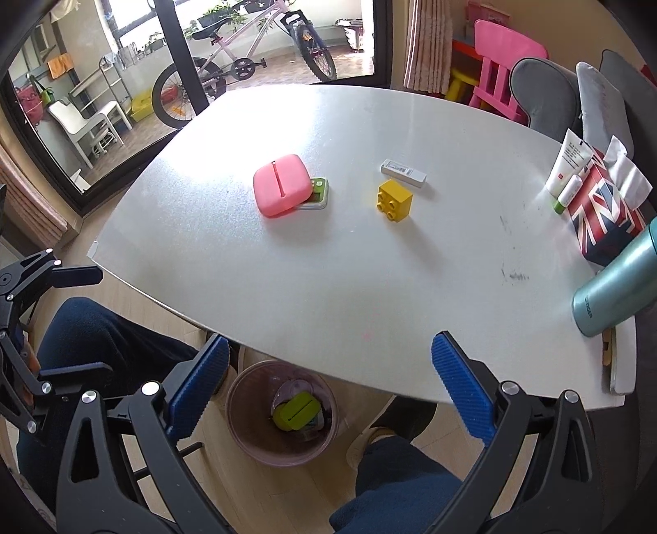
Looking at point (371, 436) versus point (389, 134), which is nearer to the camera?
point (389, 134)

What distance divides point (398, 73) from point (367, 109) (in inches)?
46.84

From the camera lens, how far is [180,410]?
0.062 meters

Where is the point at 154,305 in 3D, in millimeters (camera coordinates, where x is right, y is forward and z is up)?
(-637, 756, -145)

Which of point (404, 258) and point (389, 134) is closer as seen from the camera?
point (404, 258)

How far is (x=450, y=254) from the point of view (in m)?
0.238

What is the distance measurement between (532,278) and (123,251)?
542 mm

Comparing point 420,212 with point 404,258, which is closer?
point 404,258

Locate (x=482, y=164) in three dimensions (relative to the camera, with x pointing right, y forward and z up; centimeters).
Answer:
(22.6, 30.1, 14.9)

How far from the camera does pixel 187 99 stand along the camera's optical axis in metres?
1.137

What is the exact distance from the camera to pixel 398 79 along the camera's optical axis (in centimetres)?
116.5

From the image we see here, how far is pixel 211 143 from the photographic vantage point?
1.281 feet

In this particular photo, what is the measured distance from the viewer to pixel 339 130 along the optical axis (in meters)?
0.357

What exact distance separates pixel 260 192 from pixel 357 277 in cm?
15.1

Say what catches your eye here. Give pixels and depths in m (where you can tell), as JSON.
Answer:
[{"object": "yellow toy brick", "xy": [394, 201], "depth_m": 0.240}, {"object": "round pinkish bin", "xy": [246, 411], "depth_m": 0.459}, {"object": "tissue box", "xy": [604, 218]}, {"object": "pink flat case", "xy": [281, 185], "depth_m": 0.275}, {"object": "teal bottle", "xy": [616, 288]}, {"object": "small white box", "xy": [403, 167], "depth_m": 0.290}]

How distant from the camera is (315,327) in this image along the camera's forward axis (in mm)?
217

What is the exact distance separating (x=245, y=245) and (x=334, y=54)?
2.608 meters

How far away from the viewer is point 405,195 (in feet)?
0.781
